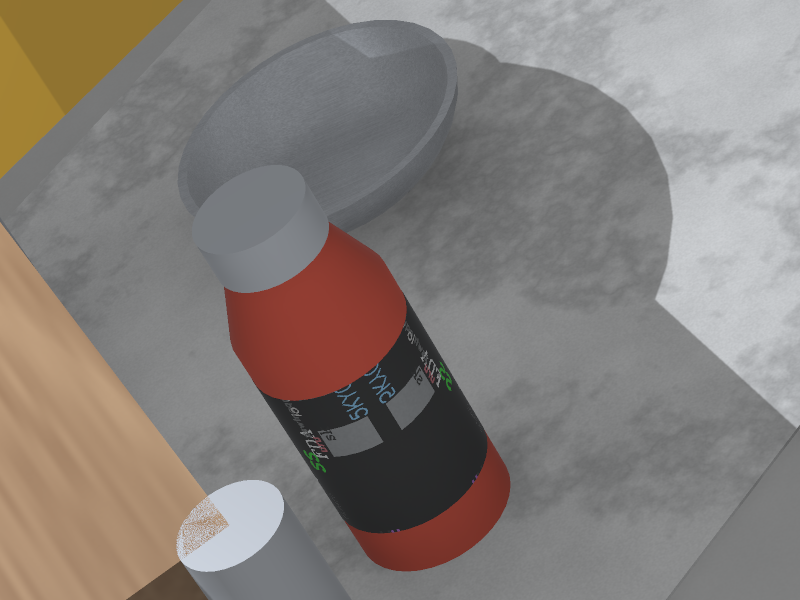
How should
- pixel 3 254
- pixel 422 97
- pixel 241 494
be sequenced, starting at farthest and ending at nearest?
pixel 422 97 → pixel 3 254 → pixel 241 494

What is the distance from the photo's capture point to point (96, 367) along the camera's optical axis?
48.8 cm

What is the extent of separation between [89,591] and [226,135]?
0.51m

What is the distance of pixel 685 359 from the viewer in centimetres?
81.4

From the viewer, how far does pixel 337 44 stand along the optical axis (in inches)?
37.46

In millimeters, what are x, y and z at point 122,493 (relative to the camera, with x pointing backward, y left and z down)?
(-463, 41, 28)

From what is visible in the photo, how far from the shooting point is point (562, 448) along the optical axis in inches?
31.89

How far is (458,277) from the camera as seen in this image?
87.9 cm

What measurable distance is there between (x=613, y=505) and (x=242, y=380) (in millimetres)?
143

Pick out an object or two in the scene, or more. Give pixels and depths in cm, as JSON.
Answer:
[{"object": "bottle", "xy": [350, 373], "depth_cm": 75.8}]

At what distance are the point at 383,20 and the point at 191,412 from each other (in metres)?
0.14

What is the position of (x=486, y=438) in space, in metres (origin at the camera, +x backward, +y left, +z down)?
(-0.801, -0.022, 0.035)

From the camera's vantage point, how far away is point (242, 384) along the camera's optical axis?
0.89 meters

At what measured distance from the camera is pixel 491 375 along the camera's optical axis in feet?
2.77

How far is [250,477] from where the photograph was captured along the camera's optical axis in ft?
2.81

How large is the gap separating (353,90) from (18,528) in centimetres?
49.5

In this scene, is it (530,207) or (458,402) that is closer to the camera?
(458,402)

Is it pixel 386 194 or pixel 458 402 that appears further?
pixel 386 194
